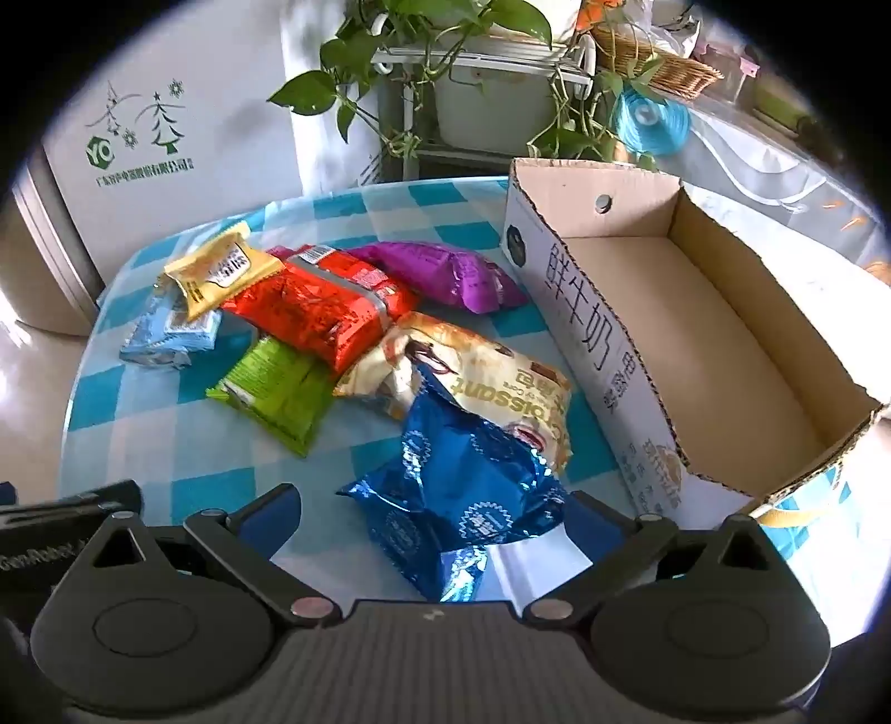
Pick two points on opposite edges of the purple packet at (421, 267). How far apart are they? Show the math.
Physical size ≈ 13.3 cm
Edges: (349, 248), (527, 297)
Apparent size = √((527 − 349)² + (297 − 248)²) = 185 px
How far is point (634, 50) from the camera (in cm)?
34.9
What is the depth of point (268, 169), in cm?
39.8
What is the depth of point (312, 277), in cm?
23.7
